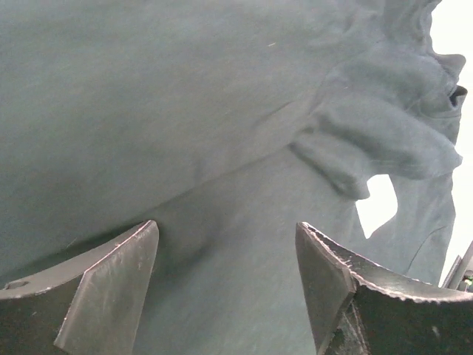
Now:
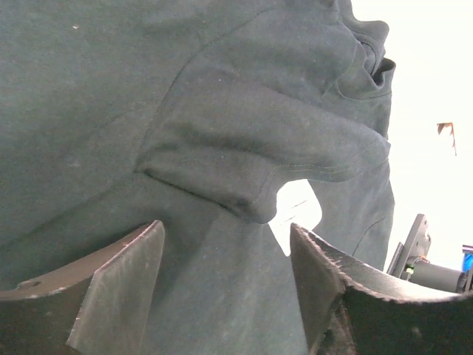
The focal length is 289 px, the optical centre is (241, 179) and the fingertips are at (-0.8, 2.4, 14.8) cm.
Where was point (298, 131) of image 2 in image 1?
[397, 131]
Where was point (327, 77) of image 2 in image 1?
[413, 96]
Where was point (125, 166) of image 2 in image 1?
[285, 138]
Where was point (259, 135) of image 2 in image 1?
[369, 130]
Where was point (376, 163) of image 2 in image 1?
[450, 169]
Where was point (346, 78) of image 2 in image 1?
[428, 98]
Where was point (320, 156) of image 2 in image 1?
[408, 154]
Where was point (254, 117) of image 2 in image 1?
[369, 116]
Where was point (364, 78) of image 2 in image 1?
[443, 100]
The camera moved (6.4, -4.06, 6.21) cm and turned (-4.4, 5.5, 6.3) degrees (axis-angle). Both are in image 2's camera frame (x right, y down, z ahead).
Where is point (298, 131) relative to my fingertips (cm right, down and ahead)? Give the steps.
Match in image 1: (397, 131)
Lens distortion: small
Corrected for the turn = (397, 131) rotated by (4.4, -5.5, -6.3) degrees = (358, 96)
Parallax in x = 358 − 298 = 60 px
Pixels from centre = 358 − 241 = 117 px
Depth = (focal length × move right − pixels from centre × move ahead) / parallax = (289 × 6.4 − 117 × 6.21) / 60 = (1849.6 − 726.57) / 60 = 1123.03 / 60 = 18.7 cm
Right of the camera = (x − centre x) × depth / focal length = (298 − 241) × 18.7 / 289 = 3.7 cm
Down from the camera = (y − centre y) × depth / focal length = (131 − 179) × 18.7 / 289 = -3.1 cm
From the fingertips = (right, down, depth) − fingertips = (3.7, -3.1, 18.7) − (-0.8, 2.4, 14.8) = (4.5, -5.5, 3.9) cm
If I closed now, would that point be between the fingertips? no
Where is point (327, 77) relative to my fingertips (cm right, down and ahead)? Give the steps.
Match in image 1: (413, 96)
Lens distortion: small
Corrected for the turn = (413, 96) rotated by (4.4, -5.5, -6.3) degrees = (371, 60)
Parallax in x = 371 − 327 = 44 px
Pixels from centre = 371 − 241 = 130 px
Depth = (focal length × move right − pixels from centre × move ahead) / parallax = (289 × 6.4 − 130 × 6.21) / 44 = (1849.6 − 807.3) / 44 = 1042.3 / 44 = 23.7 cm
Right of the camera = (x − centre x) × depth / focal length = (327 − 241) × 23.7 / 289 = 7.1 cm
Down from the camera = (y − centre y) × depth / focal length = (77 − 179) × 23.7 / 289 = -8.4 cm
From the fingertips = (right, down, depth) − fingertips = (7.1, -8.4, 23.7) − (-0.8, 2.4, 14.8) = (7.9, -10.8, 8.9) cm
If I closed now, would that point be between the fingertips? no
